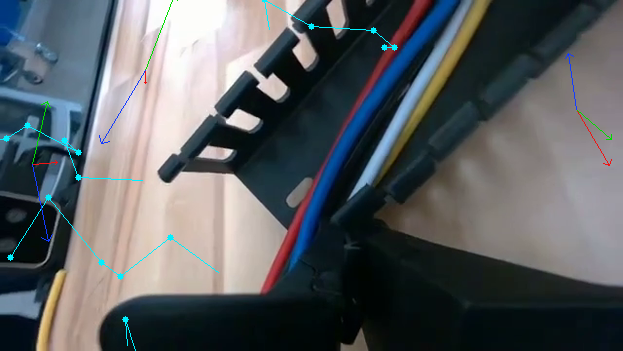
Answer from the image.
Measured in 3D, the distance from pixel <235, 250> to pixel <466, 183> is 0.07 meters.
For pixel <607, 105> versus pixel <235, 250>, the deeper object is pixel <235, 250>.
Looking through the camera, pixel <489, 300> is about 0.04 meters away.
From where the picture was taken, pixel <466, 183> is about 0.08 meters away.
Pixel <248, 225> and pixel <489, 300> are 0.08 meters apart.
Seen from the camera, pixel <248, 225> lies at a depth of 0.11 meters.
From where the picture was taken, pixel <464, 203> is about 0.08 meters away.
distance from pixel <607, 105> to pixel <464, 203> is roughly 0.04 meters
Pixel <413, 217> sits 0.08 meters from the camera.
